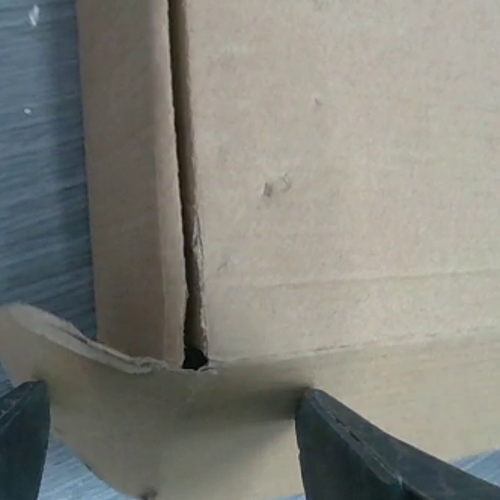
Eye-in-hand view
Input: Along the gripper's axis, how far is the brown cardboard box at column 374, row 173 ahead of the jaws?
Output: Roughly 4 centimetres.
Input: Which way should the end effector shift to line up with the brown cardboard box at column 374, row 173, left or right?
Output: Right.
